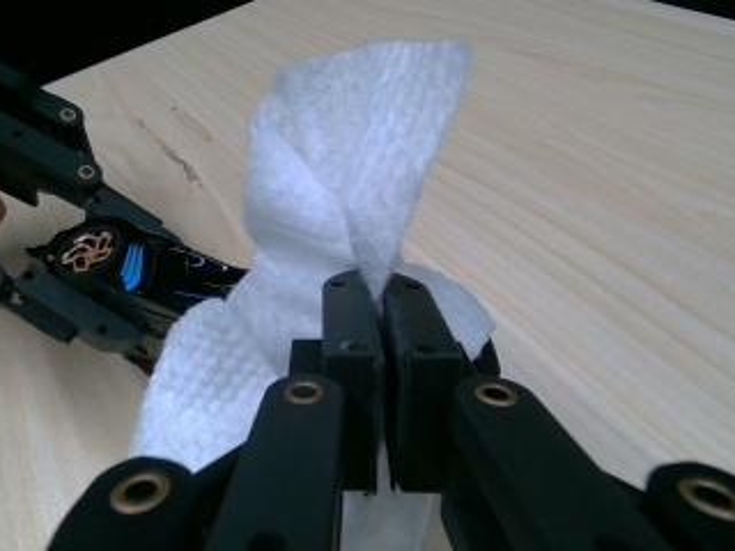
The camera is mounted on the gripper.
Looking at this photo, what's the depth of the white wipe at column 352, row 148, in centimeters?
Roughly 12.8 cm
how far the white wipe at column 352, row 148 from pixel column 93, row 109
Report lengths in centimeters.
Roughly 28.6 cm
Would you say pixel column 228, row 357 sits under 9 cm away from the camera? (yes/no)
No
